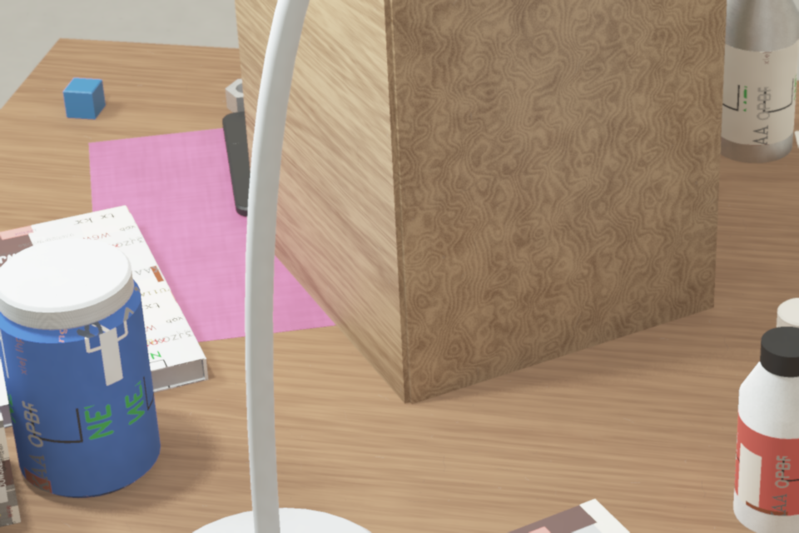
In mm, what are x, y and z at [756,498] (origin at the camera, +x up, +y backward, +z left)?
(-127, -1132, -197)

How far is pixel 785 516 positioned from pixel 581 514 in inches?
5.68

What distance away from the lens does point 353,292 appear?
4.247ft

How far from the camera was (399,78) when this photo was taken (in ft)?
3.766

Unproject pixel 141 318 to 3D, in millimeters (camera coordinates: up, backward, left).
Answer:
(-30, -1170, 147)

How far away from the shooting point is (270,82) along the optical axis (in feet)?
3.125

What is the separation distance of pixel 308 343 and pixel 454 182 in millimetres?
184

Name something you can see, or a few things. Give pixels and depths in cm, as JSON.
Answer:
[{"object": "jar", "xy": [77, 368], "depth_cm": 114.3}]

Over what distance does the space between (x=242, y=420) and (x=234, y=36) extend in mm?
2756

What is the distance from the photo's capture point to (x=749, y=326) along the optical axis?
1.320 m

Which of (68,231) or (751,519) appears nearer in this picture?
(751,519)

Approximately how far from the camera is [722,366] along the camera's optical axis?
1283 mm

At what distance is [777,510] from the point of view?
1.129m

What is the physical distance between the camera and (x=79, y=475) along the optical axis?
1.181m

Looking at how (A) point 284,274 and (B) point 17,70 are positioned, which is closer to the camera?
(A) point 284,274

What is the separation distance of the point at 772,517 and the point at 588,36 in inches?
11.58

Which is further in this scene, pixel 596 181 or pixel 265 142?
pixel 596 181

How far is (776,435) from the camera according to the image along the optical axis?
110.4cm
